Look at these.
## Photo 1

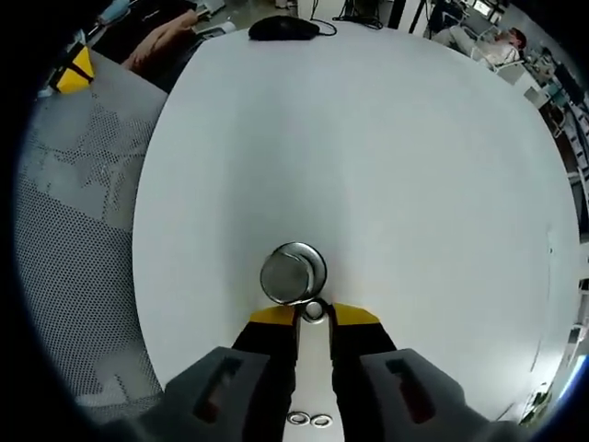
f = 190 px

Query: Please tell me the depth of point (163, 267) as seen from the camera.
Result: 5.2 inches
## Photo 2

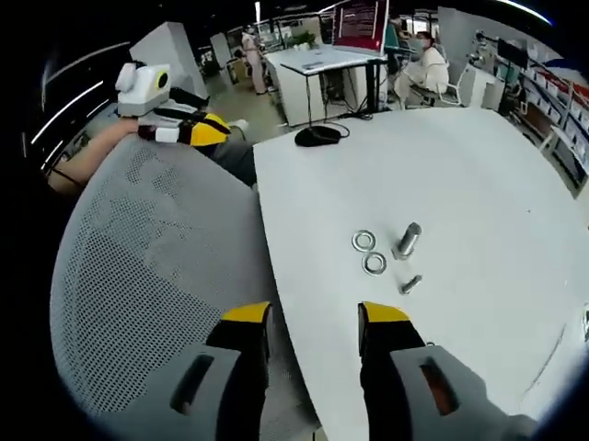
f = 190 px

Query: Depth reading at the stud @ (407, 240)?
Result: 8.8 inches
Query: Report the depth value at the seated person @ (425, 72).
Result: 50.9 inches
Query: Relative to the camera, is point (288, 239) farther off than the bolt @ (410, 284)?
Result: yes
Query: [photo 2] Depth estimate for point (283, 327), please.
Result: 9.8 inches
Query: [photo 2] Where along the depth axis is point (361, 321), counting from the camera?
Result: 3.6 inches
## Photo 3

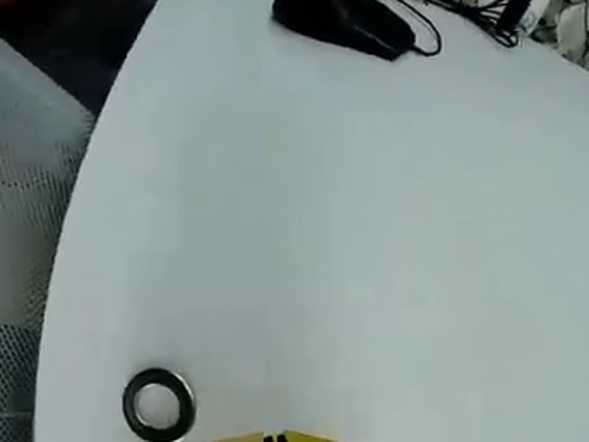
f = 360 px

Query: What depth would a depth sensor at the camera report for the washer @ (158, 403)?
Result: 5.7 inches
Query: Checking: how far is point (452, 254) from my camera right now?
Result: 7.5 inches
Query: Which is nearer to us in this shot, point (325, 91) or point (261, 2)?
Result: point (325, 91)
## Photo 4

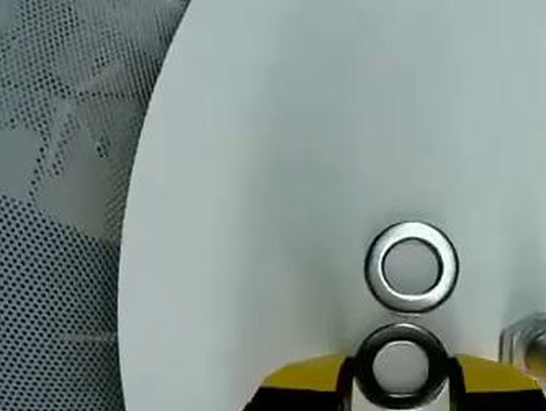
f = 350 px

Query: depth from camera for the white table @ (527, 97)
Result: 5.0 inches
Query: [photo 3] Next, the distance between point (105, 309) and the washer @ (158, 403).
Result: 2.2 inches
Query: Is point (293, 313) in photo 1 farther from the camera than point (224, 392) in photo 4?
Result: no
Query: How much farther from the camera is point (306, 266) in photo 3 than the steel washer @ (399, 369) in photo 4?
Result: 2.6 inches
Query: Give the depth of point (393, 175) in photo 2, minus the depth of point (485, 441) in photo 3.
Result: 8.5 inches
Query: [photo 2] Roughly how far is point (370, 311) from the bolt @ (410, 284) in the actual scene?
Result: 5.9 inches
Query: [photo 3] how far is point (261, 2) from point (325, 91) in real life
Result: 5.3 inches
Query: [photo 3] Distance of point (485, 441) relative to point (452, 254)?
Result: 4.1 inches
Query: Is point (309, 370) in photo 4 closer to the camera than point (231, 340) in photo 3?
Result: yes
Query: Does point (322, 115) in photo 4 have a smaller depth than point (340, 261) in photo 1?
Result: no
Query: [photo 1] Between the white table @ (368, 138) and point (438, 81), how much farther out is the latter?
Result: 1.1 inches
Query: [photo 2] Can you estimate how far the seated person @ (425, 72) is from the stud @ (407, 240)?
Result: 86.6 inches
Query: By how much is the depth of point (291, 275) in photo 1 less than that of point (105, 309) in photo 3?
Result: 3.9 inches
